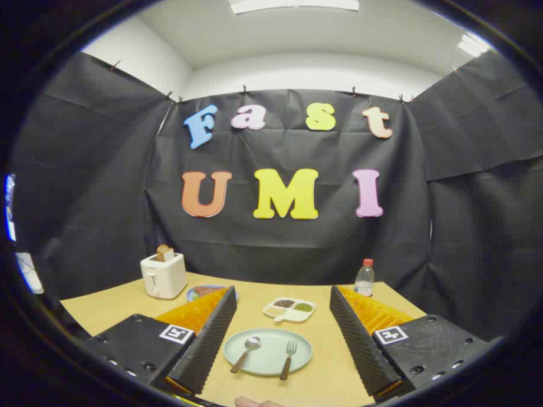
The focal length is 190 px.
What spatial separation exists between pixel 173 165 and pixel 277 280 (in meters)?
0.966

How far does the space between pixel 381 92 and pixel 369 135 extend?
536 mm

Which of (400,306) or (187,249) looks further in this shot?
(187,249)

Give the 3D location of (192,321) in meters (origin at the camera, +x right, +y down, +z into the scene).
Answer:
(-0.047, 0.076, 0.079)

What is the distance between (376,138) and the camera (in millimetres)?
979

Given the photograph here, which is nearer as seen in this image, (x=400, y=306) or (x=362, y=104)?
(x=400, y=306)

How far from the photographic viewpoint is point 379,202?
93.8 cm

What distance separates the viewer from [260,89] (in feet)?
3.636

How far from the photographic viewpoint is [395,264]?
33.04 inches

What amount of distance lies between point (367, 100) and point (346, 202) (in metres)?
0.878

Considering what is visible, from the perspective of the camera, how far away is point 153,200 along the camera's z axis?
96.7 centimetres

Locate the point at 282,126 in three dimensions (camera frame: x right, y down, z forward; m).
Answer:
(0.057, -0.524, 1.048)

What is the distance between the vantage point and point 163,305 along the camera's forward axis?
0.491 m

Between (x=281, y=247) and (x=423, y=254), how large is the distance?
2.680ft

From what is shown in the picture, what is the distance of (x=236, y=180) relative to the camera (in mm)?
1024

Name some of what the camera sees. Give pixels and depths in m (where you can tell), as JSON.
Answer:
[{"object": "fork", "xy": [289, 351]}, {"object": "water bottle", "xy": [365, 278]}, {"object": "white toaster", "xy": [163, 277], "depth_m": 0.526}, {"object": "wooden table", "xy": [319, 383]}, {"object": "white divided dish", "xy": [289, 309], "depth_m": 0.553}, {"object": "pale green plate", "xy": [269, 342], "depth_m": 0.356}]

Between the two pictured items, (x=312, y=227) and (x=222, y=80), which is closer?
(x=312, y=227)

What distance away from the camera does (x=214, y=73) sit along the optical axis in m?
1.199
